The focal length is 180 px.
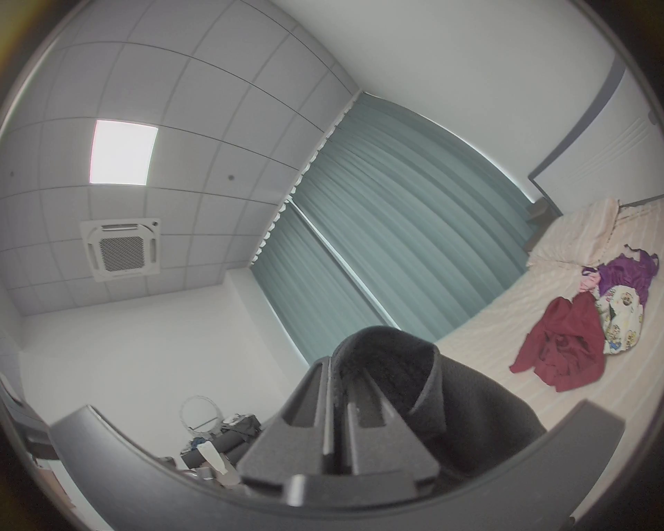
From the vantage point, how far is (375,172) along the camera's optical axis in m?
1.77

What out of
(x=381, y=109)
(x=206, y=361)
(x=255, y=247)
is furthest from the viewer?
(x=255, y=247)

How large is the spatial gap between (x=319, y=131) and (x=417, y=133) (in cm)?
119.9

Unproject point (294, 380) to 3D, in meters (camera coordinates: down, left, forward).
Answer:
(1.641, 0.527, 2.258)

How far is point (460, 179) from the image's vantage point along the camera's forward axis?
4.346 feet

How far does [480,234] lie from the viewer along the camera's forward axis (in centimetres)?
128.3

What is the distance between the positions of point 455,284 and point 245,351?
2843mm

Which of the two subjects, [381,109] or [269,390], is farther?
[269,390]

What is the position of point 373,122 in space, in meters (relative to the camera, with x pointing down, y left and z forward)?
(-1.646, -0.485, 1.699)

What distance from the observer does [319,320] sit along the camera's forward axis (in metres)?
2.39

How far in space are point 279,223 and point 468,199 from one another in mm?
2454

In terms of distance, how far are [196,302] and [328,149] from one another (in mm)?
3051

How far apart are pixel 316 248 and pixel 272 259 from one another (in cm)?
94.0

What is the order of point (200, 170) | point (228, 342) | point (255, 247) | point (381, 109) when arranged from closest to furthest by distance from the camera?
point (200, 170)
point (381, 109)
point (228, 342)
point (255, 247)

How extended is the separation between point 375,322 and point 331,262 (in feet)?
2.87

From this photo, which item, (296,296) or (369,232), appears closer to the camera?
(369,232)

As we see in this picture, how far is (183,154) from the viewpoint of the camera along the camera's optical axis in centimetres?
119.6

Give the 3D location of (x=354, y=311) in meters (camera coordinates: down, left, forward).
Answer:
(0.542, -0.279, 2.067)

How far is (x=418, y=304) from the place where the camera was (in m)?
1.65

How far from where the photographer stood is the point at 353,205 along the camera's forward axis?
1.96 meters

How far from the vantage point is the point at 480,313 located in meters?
1.06

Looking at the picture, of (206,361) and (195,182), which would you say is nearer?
(195,182)

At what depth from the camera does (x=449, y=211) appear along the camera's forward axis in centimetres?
141.6
